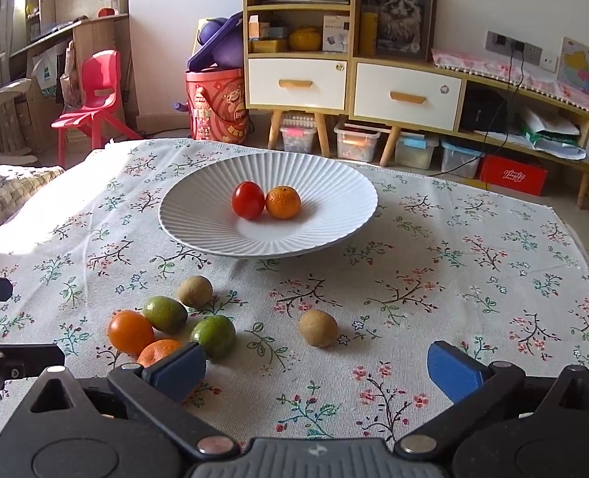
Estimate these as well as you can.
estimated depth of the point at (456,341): 230 millimeters.
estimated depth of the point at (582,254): 321 millimeters.
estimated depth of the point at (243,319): 246 millimeters.
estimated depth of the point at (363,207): 309 millimeters.
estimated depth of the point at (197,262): 300 millimeters.
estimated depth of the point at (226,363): 216 millimeters.
